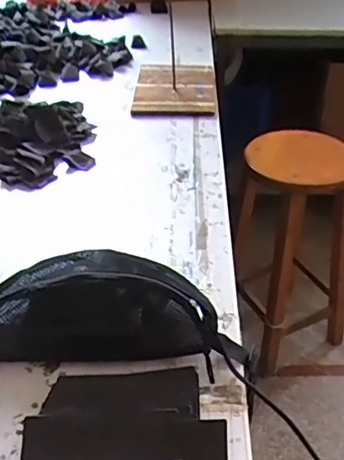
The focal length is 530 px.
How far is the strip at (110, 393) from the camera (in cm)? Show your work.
Edge pixels: (49, 392), (199, 396)
Actual size ≈ 15.6 cm
Apparent size = √((199 - 49)² + (396 - 392)²) = 150 px
Distance = focal length × actual size / apparent size = 530 × 15.6 / 150 = 55.1 cm
